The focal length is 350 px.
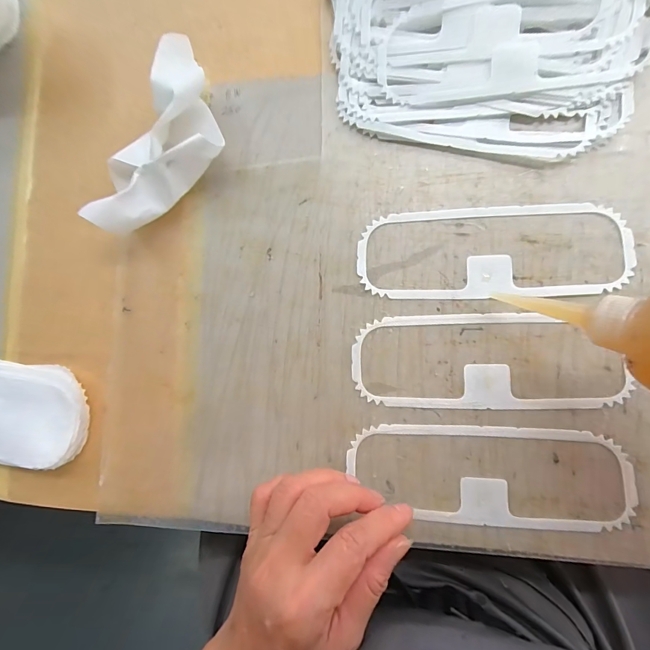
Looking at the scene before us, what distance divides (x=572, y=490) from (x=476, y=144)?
0.261 meters

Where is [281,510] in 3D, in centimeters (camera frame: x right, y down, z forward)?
(-2.5, 10.9, 20.3)

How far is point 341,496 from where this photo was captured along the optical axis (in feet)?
0.667

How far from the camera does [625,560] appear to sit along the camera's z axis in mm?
230

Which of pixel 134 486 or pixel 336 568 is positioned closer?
pixel 336 568

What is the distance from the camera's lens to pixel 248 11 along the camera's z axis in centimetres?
31.8

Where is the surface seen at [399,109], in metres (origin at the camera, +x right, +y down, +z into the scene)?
(0.058, -0.168, 0.269)

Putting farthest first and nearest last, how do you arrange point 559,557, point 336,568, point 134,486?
point 134,486 → point 559,557 → point 336,568

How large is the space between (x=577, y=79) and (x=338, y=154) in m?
0.178

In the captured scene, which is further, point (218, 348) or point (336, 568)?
point (218, 348)

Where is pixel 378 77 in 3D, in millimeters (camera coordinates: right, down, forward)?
(41, -192, 270)

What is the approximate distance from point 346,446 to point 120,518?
7.59 inches

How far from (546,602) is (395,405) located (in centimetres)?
22.7

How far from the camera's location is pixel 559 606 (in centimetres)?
30.1

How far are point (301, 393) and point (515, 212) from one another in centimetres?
21.2

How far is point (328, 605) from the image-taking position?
0.567 feet

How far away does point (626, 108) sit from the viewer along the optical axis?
247mm

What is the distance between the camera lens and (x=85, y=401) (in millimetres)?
285

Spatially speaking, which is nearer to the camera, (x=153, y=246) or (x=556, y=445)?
(x=556, y=445)

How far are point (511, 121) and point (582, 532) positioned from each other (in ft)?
0.984

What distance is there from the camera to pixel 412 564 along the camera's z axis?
0.978ft

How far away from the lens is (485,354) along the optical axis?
0.841ft

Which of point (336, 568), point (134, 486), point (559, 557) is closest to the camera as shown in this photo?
point (336, 568)
